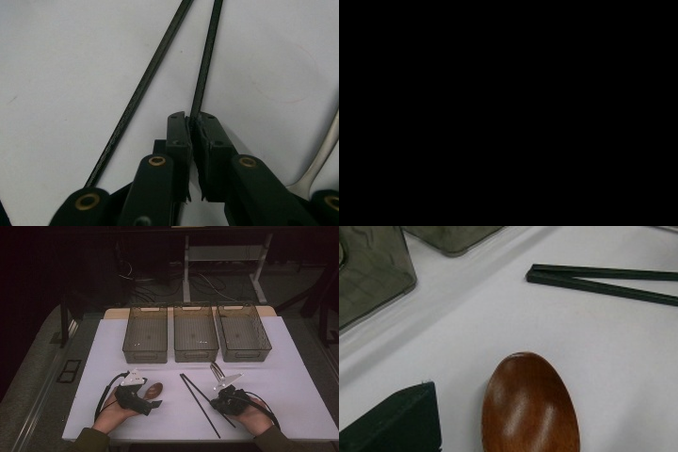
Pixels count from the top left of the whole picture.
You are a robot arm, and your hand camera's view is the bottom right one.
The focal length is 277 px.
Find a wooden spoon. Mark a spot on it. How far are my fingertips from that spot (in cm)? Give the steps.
Where the fingertips would meet: pixel (574, 390), depth ~ 11.2 cm
Wooden spoon: pixel (530, 426), depth ~ 12.4 cm
Forward = object depth - fingertip depth = 12.4 - 11.2 = 1.2 cm
Right of the fingertips ~ -1.8 cm
Down from the fingertips ~ 1.7 cm
Total distance = sqrt(forward**2 + right**2 + down**2) = sqrt(1.2**2 + (-1.8)**2 + 1.7**2) = 2.8 cm
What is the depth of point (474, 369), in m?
0.147
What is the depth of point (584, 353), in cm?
16.1
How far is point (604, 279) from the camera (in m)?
0.203
